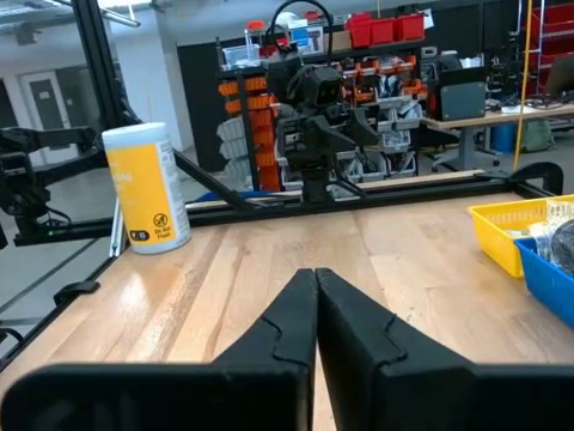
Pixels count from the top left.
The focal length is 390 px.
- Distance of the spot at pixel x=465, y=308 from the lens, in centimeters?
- 41.1 centimeters
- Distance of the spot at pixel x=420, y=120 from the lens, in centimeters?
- 222.1 centimeters
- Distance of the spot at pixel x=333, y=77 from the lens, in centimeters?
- 58.2 centimeters
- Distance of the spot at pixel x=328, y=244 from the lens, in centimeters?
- 60.8 centimeters
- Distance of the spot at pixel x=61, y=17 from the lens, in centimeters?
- 441.1 centimeters
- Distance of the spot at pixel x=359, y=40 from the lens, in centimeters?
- 217.6 centimeters
